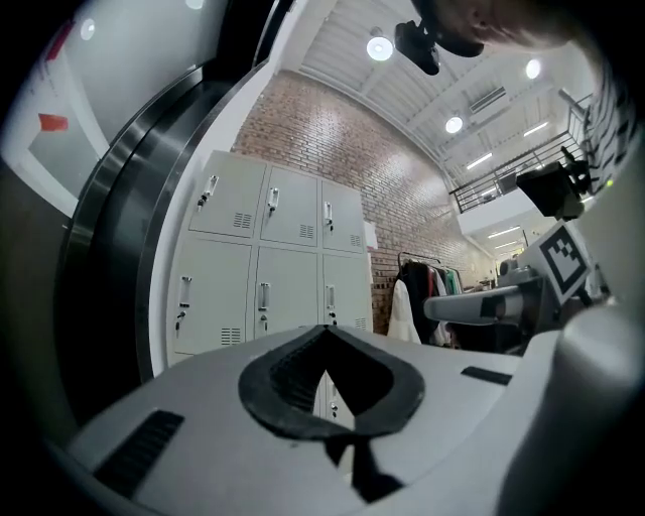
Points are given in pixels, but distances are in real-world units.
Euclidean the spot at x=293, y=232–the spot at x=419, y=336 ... 122 centimetres
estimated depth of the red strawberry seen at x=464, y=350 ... No red strawberry visible
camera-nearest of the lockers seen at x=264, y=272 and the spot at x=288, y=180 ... The lockers seen at x=264, y=272
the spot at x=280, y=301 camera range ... 57 centimetres
